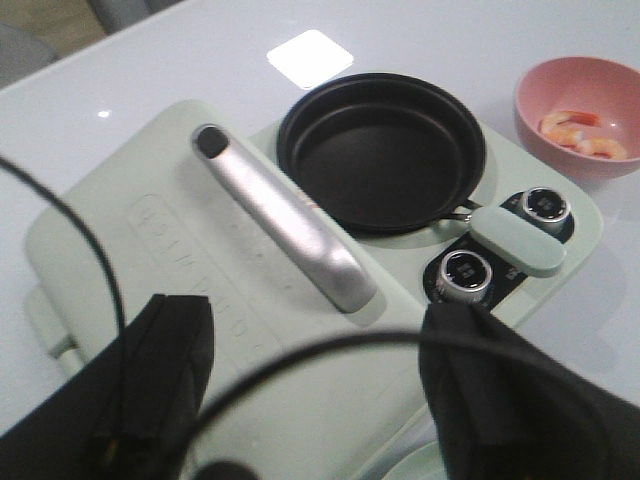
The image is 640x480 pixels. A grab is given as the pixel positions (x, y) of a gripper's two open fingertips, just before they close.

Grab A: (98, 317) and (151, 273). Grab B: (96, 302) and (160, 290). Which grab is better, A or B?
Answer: B

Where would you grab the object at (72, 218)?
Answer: [[82, 266], [116, 234]]

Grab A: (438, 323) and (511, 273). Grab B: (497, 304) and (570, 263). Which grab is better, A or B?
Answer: B

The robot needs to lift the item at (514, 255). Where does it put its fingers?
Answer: [[458, 219], [560, 299]]

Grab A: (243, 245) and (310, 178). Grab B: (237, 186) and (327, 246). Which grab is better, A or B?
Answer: A

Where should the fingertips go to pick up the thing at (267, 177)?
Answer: [[252, 246], [312, 188]]

